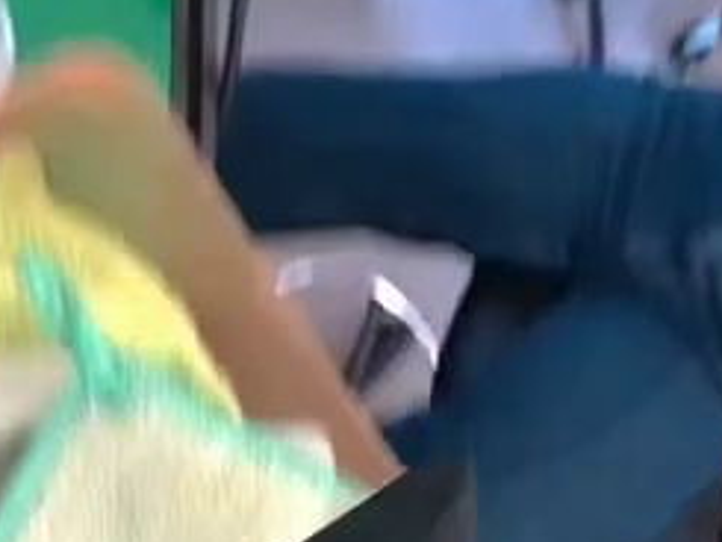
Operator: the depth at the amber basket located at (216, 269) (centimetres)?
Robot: 30 centimetres or so.
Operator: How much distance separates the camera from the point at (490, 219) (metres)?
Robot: Somewhere near 0.84 metres.
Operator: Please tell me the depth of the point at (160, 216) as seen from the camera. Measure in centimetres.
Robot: Looks like 30 centimetres.
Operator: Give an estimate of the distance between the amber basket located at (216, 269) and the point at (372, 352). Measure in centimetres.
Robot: Roughly 108 centimetres in a straight line.
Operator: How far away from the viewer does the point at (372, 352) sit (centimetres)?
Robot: The point at (372, 352) sits about 138 centimetres away.
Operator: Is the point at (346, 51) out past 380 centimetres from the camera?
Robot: No.
